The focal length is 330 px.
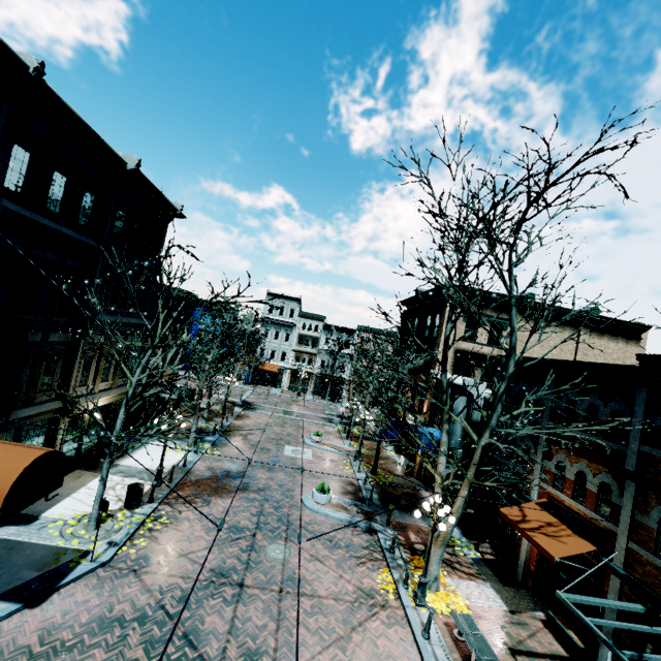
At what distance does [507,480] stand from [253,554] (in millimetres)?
10994

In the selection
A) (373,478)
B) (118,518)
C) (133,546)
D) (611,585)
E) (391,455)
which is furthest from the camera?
(391,455)

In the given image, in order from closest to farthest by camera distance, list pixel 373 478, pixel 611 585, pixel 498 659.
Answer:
pixel 498 659 → pixel 611 585 → pixel 373 478

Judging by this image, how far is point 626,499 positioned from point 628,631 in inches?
137

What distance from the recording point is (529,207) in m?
10.4

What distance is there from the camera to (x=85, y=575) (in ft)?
32.8

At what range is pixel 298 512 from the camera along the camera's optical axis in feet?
52.5

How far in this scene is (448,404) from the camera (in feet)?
43.2

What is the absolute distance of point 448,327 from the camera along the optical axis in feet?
43.7

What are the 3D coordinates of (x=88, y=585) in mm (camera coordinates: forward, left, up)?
(9711, 7116, -7480)

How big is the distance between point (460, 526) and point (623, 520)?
9.27m

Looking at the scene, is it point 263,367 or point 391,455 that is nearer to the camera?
point 391,455

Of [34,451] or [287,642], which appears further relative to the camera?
[287,642]

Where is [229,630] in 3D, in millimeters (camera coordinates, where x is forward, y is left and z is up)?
(9164, 2792, -8319)

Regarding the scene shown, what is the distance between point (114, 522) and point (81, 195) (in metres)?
12.5

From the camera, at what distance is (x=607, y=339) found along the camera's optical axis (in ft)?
80.3

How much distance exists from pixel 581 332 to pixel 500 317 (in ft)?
20.5

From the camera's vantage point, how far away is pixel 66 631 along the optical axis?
827cm

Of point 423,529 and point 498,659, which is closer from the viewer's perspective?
point 498,659

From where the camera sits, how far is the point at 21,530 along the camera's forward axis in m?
11.1

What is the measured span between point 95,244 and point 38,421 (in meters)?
7.49

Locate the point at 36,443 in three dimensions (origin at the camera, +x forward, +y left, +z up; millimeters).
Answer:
(13266, 11794, -4539)

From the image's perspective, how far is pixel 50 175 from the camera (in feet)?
36.8
